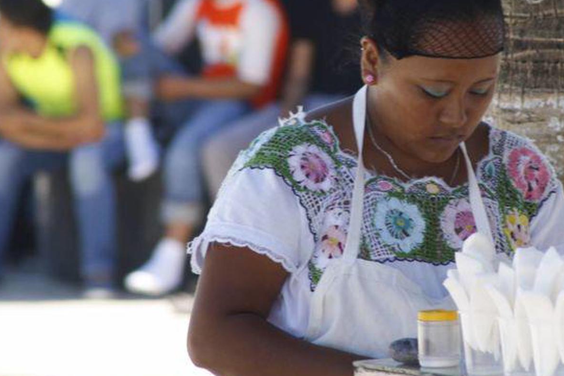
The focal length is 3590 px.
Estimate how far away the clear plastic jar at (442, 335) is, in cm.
628.5
